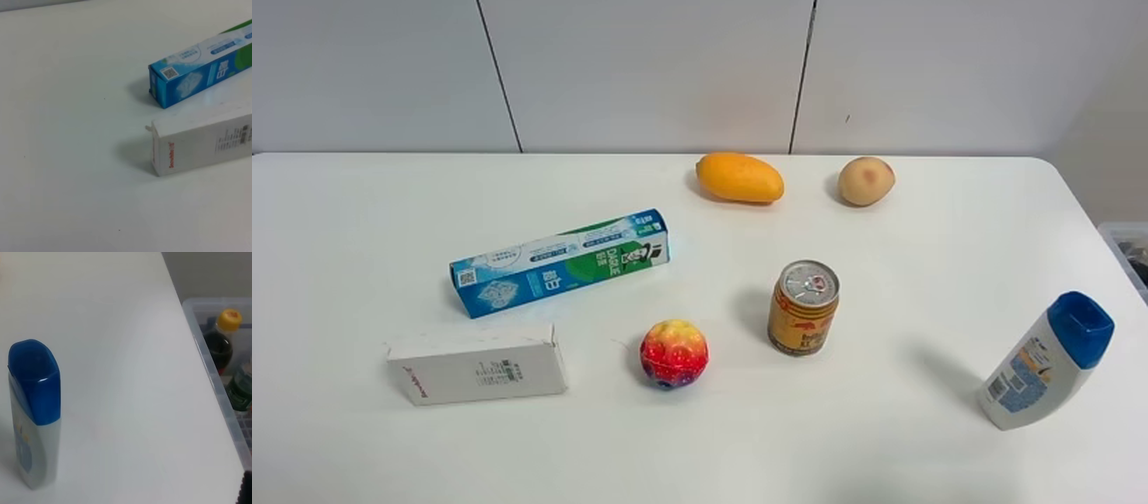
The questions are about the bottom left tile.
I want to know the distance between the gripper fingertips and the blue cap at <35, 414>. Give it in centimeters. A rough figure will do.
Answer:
roughly 16 cm
